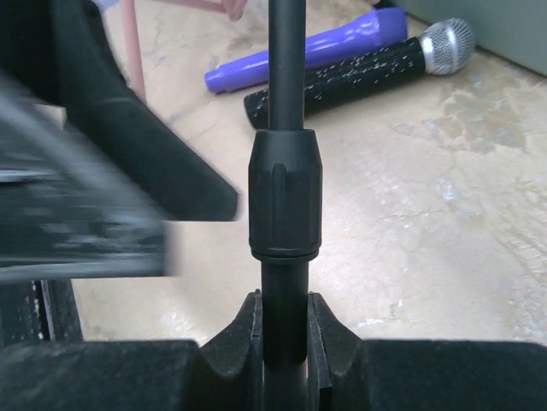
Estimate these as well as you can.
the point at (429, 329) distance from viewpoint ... 27.2 cm
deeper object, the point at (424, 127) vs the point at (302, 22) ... the point at (424, 127)
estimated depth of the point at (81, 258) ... 8.8 cm
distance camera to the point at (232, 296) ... 33.4 cm
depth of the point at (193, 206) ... 16.5 cm
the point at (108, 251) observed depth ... 8.8 cm
